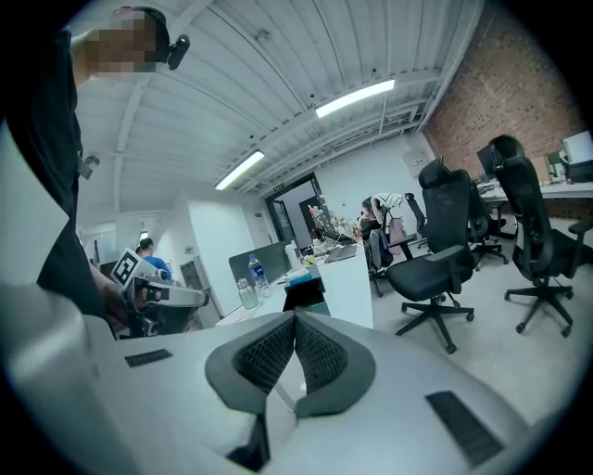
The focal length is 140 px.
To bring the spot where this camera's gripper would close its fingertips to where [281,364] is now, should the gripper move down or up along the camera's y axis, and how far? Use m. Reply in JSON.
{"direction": "down", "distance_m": 0.037}

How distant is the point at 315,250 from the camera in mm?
1421

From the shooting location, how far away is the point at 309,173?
3.812 metres

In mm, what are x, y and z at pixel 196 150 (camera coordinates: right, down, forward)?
(-1587, -1436, 1735)

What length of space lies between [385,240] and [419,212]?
5.589 ft

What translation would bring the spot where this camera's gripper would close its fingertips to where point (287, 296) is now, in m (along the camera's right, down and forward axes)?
(-0.024, 0.151, 0.385)

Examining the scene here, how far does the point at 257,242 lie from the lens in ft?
11.974

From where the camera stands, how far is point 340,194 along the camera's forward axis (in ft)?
11.691

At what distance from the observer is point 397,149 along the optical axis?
2.713 meters

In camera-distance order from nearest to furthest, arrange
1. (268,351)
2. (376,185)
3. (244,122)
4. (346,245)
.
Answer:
(268,351) < (346,245) < (244,122) < (376,185)

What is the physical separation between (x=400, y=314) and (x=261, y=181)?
12.323 ft

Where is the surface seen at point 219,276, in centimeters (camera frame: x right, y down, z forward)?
(-148.3, 70.0, 245.6)

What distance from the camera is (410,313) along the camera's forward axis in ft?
3.331

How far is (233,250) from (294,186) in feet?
8.256

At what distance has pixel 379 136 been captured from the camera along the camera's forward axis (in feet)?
8.385

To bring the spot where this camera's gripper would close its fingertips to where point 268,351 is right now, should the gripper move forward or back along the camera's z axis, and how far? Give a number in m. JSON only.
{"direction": "back", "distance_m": 0.034}

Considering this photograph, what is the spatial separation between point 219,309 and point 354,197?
4.016 metres

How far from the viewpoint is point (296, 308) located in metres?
0.457

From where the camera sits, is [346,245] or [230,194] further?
[230,194]

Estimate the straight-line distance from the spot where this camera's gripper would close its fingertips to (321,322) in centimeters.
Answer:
3.0

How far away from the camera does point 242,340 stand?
6.2 cm

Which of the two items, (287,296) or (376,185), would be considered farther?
(376,185)

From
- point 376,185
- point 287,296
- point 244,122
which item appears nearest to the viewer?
point 287,296

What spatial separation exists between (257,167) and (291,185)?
1.372m

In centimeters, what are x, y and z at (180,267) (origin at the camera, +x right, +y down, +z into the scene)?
(-254.5, 59.4, 253.3)

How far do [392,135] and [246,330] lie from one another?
4507mm

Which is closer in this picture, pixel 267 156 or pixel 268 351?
pixel 268 351
